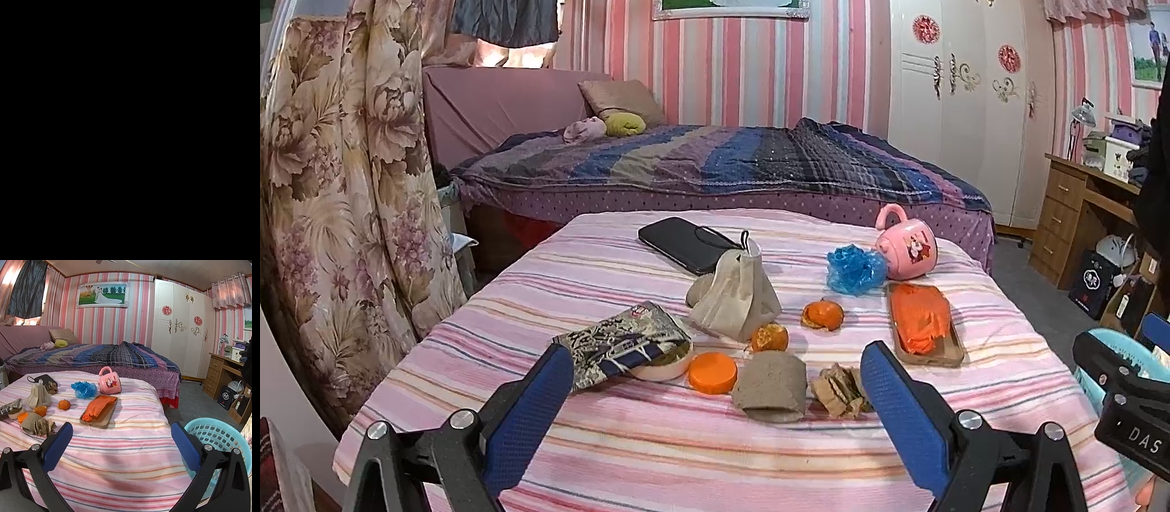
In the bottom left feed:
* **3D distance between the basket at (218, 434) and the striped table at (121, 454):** 0.34m
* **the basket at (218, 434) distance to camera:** 0.29m
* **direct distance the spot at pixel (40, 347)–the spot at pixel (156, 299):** 2.34m
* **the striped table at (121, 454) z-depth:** 0.20m
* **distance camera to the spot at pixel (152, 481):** 0.15m
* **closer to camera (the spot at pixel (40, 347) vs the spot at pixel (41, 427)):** the spot at pixel (41, 427)
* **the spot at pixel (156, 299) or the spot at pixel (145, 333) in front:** the spot at pixel (156, 299)
